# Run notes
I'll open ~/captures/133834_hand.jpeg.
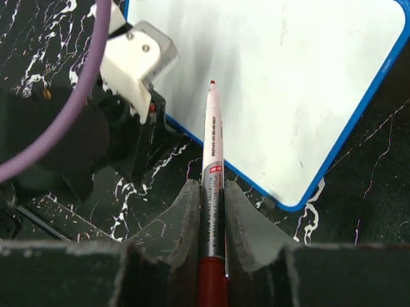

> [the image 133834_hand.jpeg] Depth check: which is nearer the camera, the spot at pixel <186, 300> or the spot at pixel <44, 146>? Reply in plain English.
The spot at pixel <186, 300> is nearer.
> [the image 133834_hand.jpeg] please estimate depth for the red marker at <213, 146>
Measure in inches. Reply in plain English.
Estimated at 6.4 inches.
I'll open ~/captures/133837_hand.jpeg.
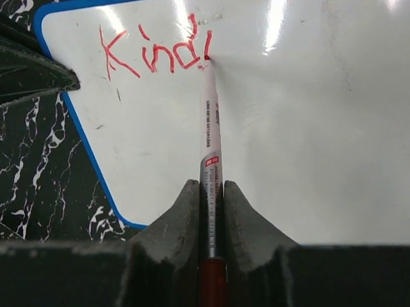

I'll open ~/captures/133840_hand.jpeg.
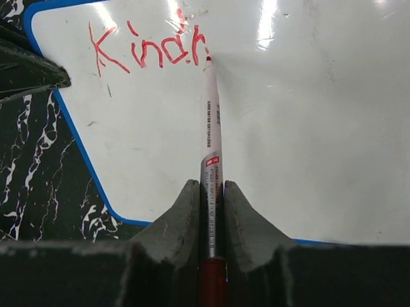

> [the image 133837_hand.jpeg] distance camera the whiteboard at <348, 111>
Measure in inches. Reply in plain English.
The depth is 7.8 inches.
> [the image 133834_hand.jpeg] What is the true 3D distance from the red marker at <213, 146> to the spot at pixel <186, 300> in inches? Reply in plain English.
They're about 3.9 inches apart.
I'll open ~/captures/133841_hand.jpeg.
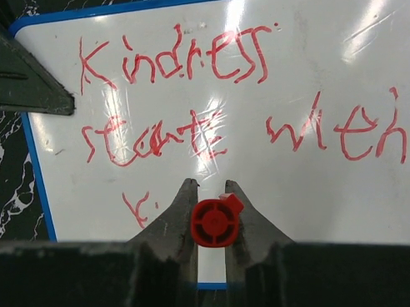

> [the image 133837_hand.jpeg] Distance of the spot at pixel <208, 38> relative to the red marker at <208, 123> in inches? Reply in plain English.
Approximately 2.7 inches.
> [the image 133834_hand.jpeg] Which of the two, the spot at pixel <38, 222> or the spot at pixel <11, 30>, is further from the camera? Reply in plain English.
Looks like the spot at pixel <11, 30>.
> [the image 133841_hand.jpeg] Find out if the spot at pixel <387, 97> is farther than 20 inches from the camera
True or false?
False
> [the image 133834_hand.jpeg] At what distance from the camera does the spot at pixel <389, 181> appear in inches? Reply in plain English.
It's 12.7 inches away.
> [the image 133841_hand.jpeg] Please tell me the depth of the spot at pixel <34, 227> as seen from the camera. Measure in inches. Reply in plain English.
Around 12.9 inches.
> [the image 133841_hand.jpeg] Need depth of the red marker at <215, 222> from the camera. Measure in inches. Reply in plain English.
That's 3.7 inches.
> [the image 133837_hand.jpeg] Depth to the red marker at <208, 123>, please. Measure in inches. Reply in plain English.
Looks like 6.4 inches.
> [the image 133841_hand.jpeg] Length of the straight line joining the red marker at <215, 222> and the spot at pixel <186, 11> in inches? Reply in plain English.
Approximately 6.2 inches.
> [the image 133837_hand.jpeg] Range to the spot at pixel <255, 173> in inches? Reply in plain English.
I'd estimate 9.6 inches.
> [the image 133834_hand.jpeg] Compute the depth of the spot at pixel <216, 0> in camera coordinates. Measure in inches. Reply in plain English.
Around 12.0 inches.
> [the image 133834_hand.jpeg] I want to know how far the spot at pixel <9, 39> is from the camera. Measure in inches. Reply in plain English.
I'd say 23.1 inches.
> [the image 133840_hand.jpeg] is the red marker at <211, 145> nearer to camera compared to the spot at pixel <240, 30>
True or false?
True
